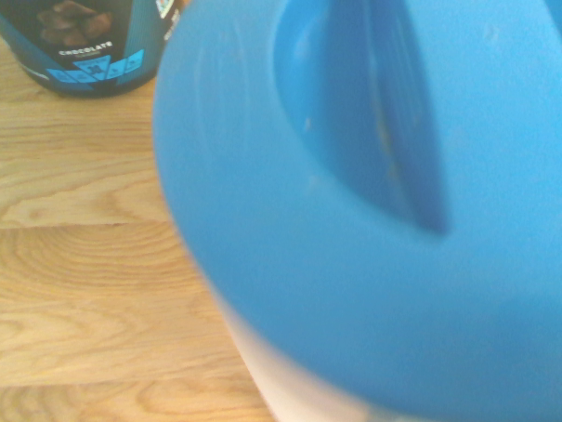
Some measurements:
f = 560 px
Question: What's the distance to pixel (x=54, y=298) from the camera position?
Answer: 0.335 meters

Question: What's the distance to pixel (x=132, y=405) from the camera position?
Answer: 0.309 meters

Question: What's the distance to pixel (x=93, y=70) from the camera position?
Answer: 0.364 meters

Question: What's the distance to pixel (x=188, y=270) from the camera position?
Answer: 0.341 meters

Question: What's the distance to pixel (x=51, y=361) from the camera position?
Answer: 0.320 meters

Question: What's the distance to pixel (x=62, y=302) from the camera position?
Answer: 0.334 meters

